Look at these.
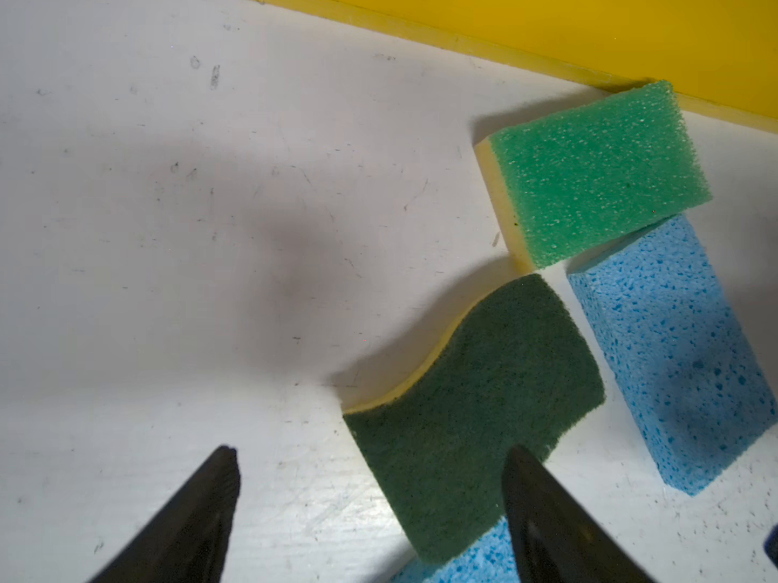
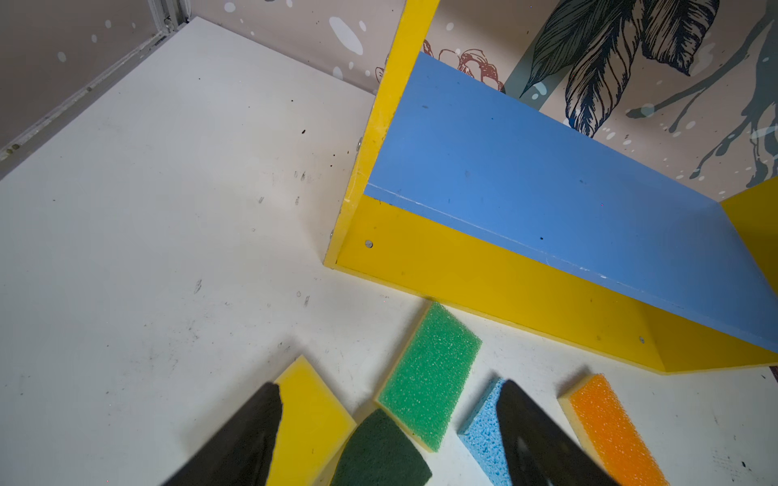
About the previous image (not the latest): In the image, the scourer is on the right.
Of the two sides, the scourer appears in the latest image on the right.
